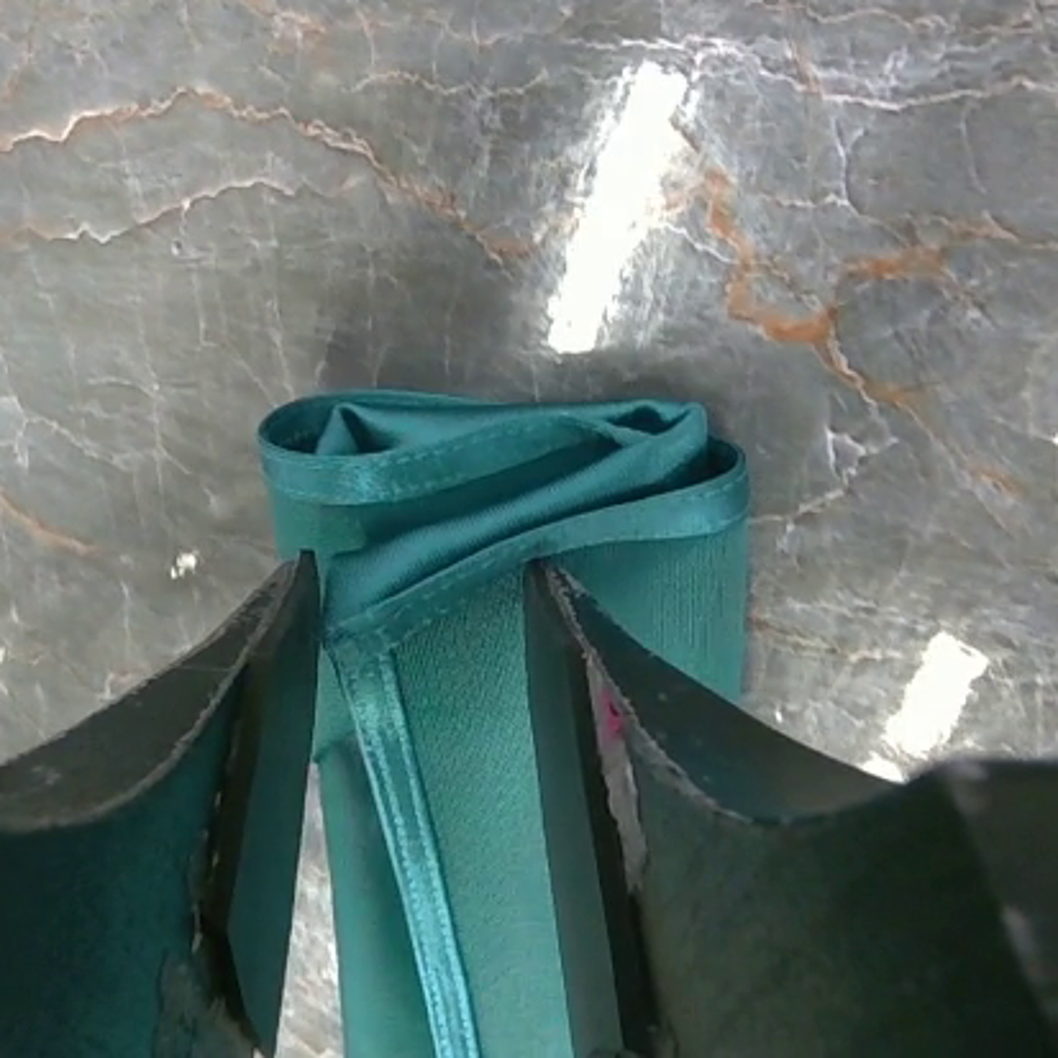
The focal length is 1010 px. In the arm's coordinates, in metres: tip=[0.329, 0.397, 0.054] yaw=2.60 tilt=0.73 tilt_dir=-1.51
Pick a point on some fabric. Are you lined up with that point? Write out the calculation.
Fabric: at (423, 500)
Going straight down, the gripper lands at: (471, 544)
Offset right in the picture ~ -0.011 m
Offset up in the picture ~ 0.004 m
Picture right, in the arm's axes = (cos(yaw), sin(yaw)) = (cos(2.60), sin(2.60)) = (-0.857, 0.516)
Picture up, in the arm's axes = (-sin(yaw), cos(yaw)) = (-0.516, -0.857)
Move = offset right * picture right + offset up * picture up = -0.011 * (-0.857, 0.516) + 0.004 * (-0.516, -0.857) = (0.007, -0.009) m
New position = tip + move = (0.329, 0.397) + (0.007, -0.009) = (0.336, 0.388) m
Distance to move = sqrt(0.007**2 + (-0.009)**2) = 0.011 m
Lined up (within 0.02 m)? 0.011 < 0.02, so yes
